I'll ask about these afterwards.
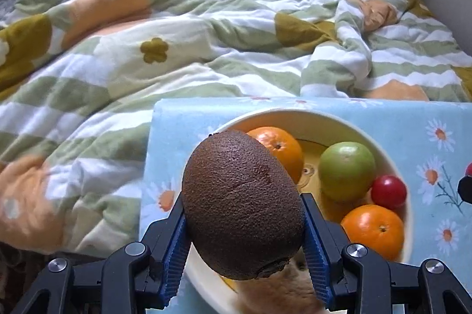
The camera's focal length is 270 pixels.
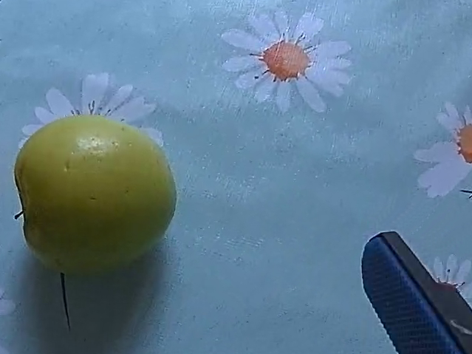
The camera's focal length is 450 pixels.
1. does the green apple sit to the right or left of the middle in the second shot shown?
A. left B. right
A
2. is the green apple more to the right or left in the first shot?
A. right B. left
A
